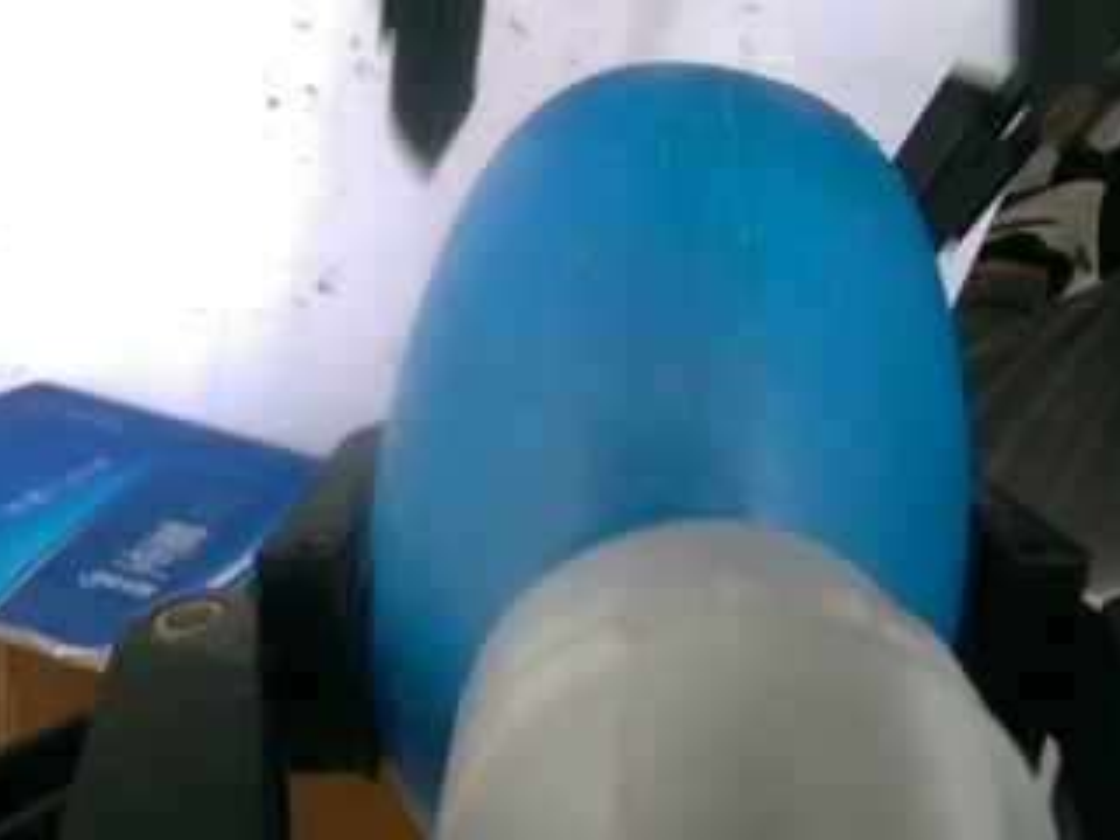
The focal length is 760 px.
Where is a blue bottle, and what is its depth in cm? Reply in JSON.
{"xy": [684, 358], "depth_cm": 7.3}
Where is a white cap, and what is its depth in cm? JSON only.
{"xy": [712, 694], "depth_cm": 5.2}
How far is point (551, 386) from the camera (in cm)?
7.4
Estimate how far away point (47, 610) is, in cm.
21.0
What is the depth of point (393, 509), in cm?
8.1
